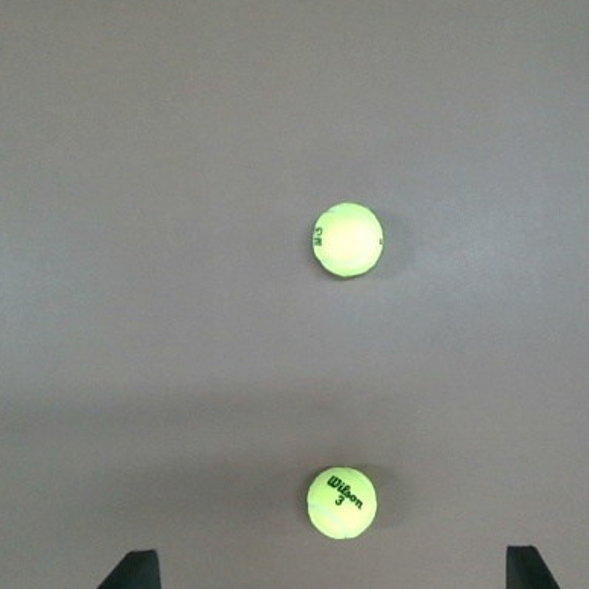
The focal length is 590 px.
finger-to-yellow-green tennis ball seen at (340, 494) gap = 392 mm
